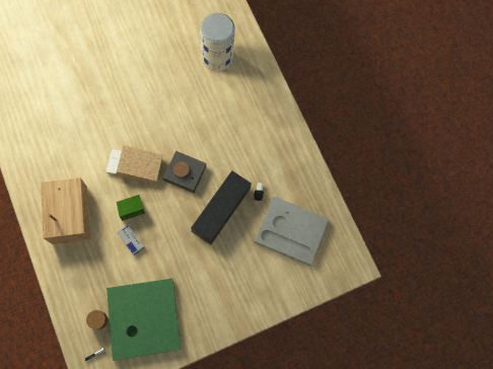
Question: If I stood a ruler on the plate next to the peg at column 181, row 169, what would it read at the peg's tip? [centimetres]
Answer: 0.8

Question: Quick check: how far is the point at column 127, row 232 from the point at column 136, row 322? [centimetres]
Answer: 16.6

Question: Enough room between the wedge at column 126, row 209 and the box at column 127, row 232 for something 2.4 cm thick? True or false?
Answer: False

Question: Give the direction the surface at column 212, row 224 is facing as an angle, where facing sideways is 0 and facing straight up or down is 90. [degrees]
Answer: 90

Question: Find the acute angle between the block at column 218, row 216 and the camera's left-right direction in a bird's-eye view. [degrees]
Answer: 56

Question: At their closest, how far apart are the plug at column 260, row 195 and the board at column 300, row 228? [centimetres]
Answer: 1.7

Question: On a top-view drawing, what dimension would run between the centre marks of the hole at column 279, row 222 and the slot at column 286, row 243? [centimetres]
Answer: 4.2

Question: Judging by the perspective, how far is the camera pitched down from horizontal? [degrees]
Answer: 74

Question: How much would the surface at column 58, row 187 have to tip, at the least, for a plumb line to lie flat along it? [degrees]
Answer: 90

